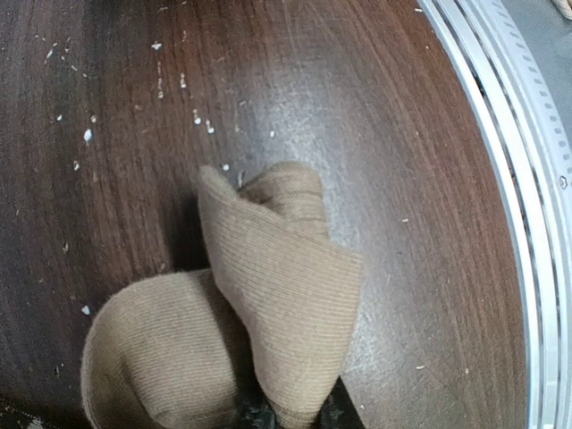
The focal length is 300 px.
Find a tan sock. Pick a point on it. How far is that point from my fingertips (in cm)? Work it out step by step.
Where the fingertips would meet: pixel (297, 379), depth ≈ 9.3 cm
Tan sock: pixel (290, 281), depth ≈ 6.3 cm
Ahead = object depth - fingertip depth = 6.3 - 9.3 = -3.0 cm
Right of the fingertips ≈ -0.2 cm
Down from the fingertips ≈ -4.1 cm
Straight-line distance = √(ahead² + right² + down²) = √((-3.0)² + (-0.2)² + (-4.1)²) = 5.1 cm
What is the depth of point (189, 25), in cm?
10.3
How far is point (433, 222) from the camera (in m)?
0.123
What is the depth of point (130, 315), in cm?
7.5
